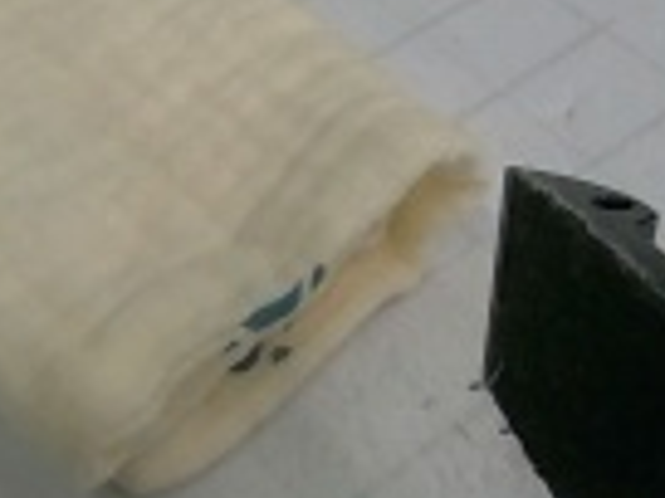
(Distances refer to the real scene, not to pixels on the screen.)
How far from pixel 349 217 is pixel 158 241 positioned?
24 millimetres

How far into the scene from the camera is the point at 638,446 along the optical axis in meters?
0.084

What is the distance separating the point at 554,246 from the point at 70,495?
3.06 inches

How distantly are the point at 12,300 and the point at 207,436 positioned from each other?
3.5 cm

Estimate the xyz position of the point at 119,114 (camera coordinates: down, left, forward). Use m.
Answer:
(-0.019, 0.030, 0.145)

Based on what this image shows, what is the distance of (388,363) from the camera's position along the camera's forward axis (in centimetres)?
15.5

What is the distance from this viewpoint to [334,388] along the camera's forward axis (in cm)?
15.2

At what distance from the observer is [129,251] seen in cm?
12.6

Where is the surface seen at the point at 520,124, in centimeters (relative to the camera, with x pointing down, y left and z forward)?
(-2.0, -3.0, 18.2)

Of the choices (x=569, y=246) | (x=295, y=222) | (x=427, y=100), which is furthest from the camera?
(x=427, y=100)

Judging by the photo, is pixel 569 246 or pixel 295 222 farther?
pixel 295 222

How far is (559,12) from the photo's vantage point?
0.197m

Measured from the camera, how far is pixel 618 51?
19.2 centimetres

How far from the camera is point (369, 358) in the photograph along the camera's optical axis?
0.155m

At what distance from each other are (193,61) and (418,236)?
0.042 meters

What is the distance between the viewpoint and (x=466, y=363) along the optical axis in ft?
0.511

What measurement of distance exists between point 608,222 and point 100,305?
0.184ft

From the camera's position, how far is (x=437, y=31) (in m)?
0.193

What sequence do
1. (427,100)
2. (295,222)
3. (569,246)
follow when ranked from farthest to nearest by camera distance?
(427,100) → (295,222) → (569,246)

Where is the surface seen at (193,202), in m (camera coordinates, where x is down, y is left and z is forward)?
(-0.006, 0.017, 0.130)

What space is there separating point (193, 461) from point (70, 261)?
3.4 centimetres

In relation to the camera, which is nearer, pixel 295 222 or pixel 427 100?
pixel 295 222
